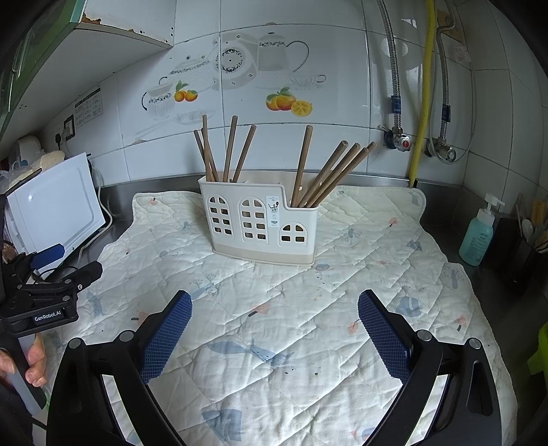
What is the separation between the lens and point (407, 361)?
0.170ft

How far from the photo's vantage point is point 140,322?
24.3 cm

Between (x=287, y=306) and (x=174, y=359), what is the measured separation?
16.6 centimetres

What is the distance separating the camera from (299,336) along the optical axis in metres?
0.236

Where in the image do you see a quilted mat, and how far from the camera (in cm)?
(308,309), 27.2 cm

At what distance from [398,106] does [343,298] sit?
1.298 ft

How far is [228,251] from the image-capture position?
0.379m

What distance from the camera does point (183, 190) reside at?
19.37 inches

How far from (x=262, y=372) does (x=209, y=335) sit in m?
0.085

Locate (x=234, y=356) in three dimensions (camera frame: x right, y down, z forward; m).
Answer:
(-0.045, 0.143, 0.213)

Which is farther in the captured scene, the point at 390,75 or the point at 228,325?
the point at 390,75

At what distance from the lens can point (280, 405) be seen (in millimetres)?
161

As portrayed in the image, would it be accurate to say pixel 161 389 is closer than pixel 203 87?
Yes

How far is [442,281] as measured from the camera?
276mm

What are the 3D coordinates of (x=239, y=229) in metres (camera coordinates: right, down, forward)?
(-0.056, -0.007, 0.345)

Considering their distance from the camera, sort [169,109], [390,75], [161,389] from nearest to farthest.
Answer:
[161,389], [390,75], [169,109]

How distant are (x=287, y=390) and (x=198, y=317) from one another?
153 millimetres

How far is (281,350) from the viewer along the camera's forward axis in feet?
0.722
